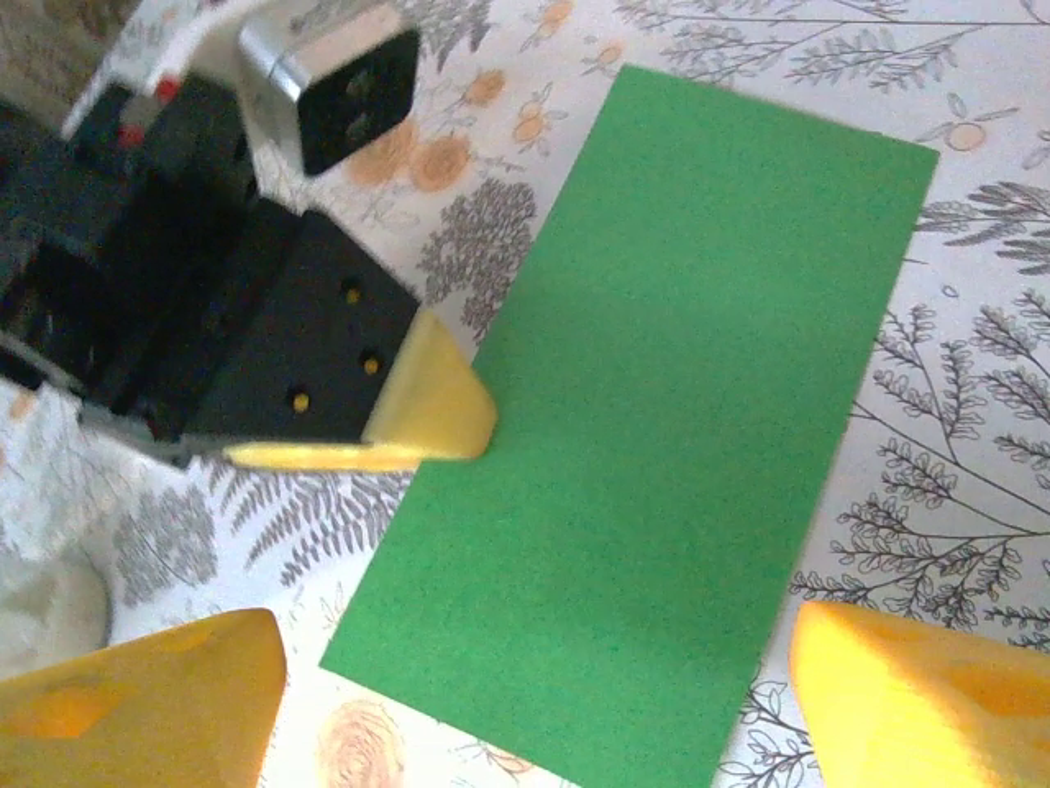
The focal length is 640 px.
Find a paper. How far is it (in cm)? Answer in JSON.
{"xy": [570, 591], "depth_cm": 16.3}
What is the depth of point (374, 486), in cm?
23.7
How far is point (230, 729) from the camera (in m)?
0.078
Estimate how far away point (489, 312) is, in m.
0.239
